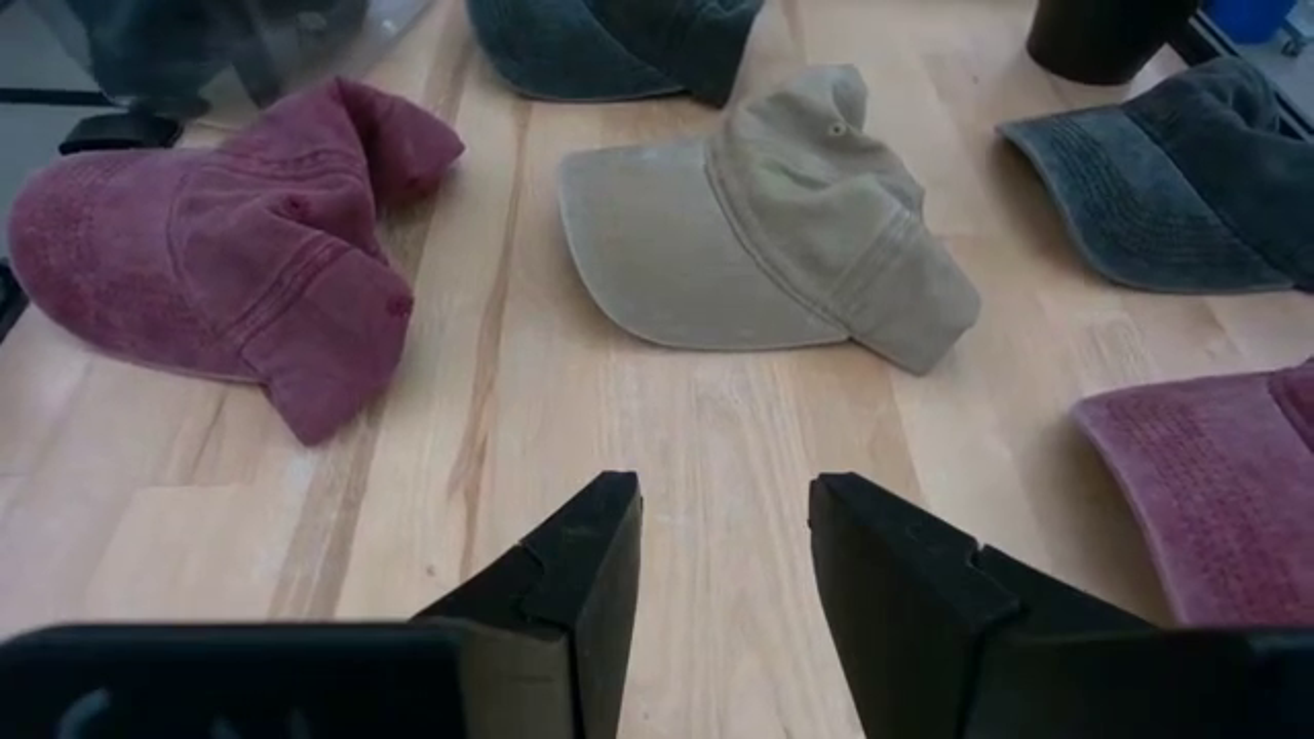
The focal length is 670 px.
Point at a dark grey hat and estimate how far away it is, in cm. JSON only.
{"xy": [577, 50], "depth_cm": 42.7}
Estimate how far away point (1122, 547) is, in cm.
27.3
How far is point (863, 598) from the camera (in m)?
0.084
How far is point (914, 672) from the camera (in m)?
0.072
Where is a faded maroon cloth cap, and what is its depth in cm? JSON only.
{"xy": [198, 255], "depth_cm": 27.2}
